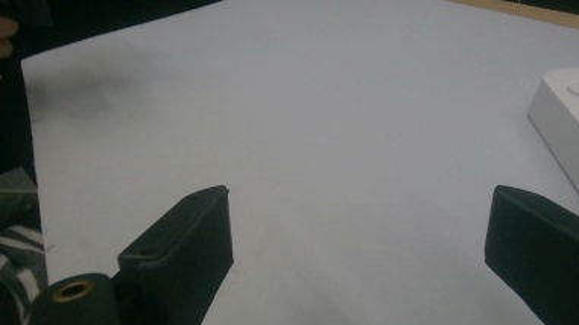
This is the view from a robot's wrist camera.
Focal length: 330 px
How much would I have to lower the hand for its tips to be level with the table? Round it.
Approximately 7 centimetres
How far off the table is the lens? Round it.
Approximately 15 centimetres
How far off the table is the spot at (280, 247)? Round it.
Approximately 0 centimetres
